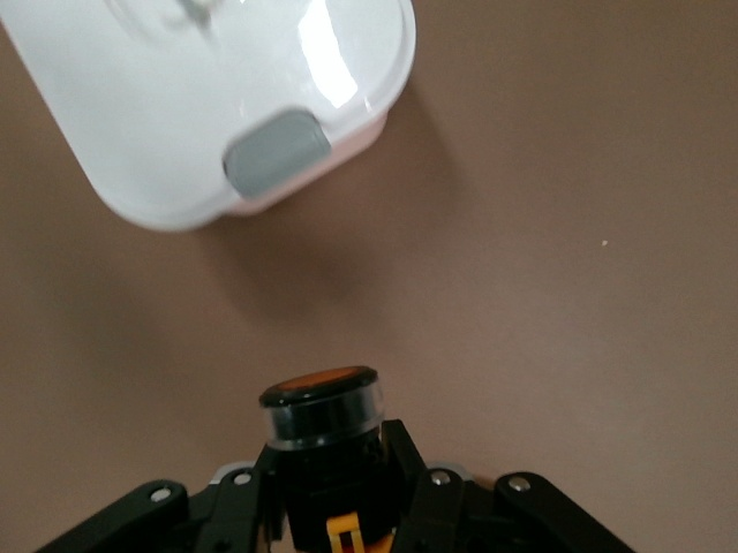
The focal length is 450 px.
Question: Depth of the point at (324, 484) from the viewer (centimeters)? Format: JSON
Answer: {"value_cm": 11.4}

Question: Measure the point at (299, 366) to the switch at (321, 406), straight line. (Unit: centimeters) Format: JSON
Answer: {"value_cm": 32.5}

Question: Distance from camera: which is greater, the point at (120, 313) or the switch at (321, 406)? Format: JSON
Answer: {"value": "point at (120, 313)"}

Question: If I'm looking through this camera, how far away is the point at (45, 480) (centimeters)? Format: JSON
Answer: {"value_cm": 46.0}

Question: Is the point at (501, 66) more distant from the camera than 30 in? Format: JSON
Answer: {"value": false}

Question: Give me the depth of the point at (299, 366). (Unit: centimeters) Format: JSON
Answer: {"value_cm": 43.3}

